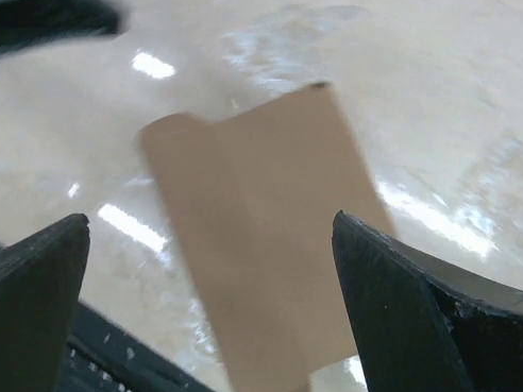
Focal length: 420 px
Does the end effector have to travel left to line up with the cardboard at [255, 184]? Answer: No.
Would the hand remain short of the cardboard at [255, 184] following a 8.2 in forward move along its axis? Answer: No.
